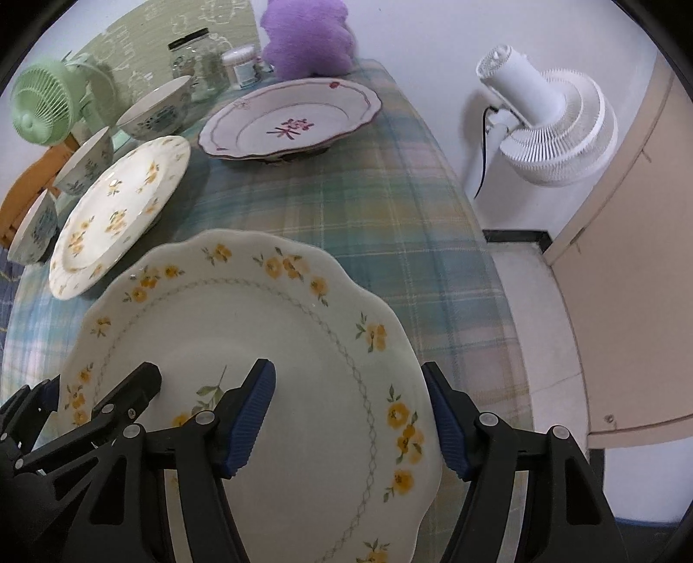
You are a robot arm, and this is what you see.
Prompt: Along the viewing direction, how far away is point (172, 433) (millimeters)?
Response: 66 millimeters

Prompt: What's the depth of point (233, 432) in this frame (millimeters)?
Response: 70 millimeters

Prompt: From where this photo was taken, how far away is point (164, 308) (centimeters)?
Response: 13.6 centimeters

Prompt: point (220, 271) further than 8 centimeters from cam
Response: Yes

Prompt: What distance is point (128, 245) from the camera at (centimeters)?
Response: 14.2 centimeters

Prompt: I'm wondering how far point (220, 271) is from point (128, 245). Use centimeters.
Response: 8.8 centimeters

